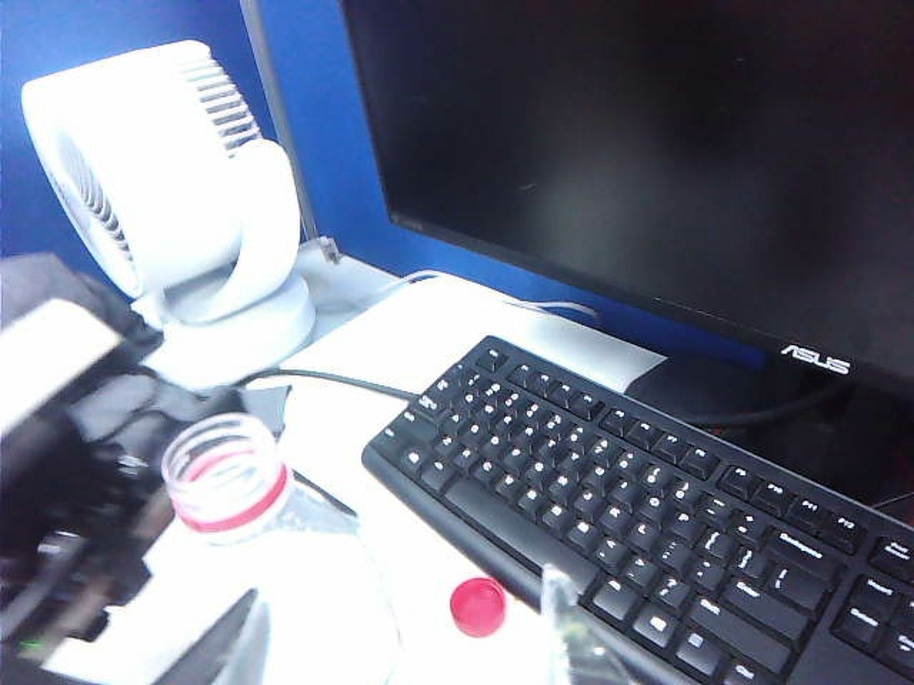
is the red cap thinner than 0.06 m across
Yes.

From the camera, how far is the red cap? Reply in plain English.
About 0.372 m.

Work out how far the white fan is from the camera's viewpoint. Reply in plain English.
Close to 0.531 m.

